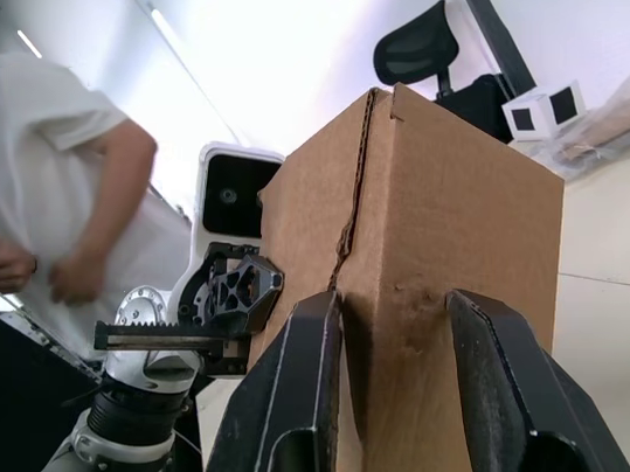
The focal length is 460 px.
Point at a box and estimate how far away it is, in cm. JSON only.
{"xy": [540, 112], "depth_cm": 60.5}
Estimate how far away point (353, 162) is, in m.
0.110
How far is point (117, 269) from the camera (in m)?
0.931
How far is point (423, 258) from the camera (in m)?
0.103
